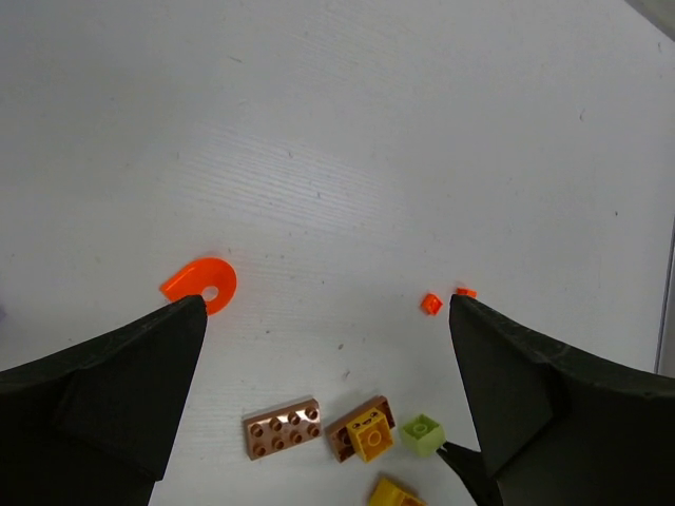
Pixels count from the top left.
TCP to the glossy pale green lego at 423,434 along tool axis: 1.4 inches
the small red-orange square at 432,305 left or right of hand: right
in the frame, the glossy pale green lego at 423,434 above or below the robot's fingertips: below
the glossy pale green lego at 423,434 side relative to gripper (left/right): right
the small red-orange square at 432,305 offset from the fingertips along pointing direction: 5.5 inches
